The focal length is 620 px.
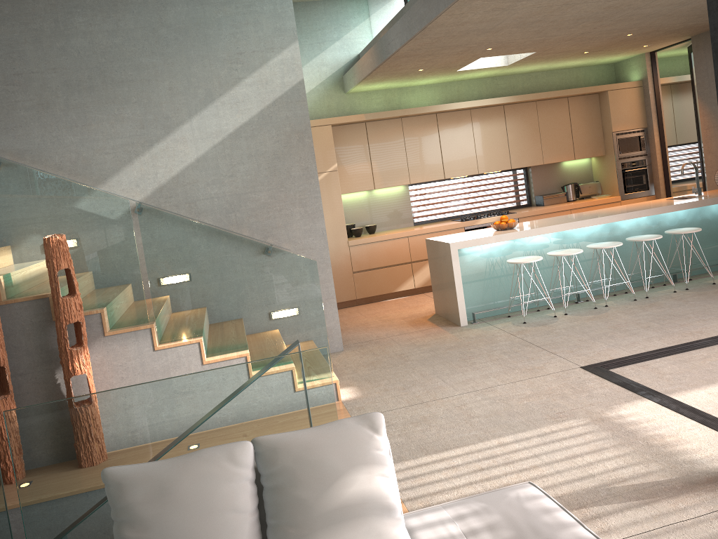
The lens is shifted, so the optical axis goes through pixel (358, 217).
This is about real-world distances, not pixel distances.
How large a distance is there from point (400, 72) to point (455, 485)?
18.1 feet

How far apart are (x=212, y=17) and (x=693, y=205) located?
5701mm

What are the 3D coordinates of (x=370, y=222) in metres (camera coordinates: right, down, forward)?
(0.17, 0.07, 9.08)

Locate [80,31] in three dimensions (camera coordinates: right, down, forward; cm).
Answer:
(-256, -171, 569)

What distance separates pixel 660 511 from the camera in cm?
283

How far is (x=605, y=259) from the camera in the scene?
281 inches

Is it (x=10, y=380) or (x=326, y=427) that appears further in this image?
(x=10, y=380)

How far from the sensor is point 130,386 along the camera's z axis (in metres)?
2.58

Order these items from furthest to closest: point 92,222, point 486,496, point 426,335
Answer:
point 426,335, point 92,222, point 486,496

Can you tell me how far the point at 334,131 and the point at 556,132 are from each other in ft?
11.1

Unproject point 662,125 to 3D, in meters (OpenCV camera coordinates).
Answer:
(4.52, -1.37, 9.23)

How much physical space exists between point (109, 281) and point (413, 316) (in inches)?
151

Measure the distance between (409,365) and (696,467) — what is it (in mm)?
2680

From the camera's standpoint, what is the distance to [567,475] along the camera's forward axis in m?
3.26

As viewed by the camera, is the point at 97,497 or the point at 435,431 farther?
the point at 435,431

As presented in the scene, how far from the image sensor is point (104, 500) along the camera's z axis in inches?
101

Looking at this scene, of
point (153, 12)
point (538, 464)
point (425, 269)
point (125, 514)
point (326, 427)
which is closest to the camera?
point (125, 514)

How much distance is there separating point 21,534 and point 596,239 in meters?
6.06

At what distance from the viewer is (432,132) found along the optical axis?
8840mm

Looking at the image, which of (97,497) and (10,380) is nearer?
(97,497)

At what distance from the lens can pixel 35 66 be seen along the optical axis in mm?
5618

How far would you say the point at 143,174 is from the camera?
5846 mm

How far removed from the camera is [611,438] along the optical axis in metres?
3.60
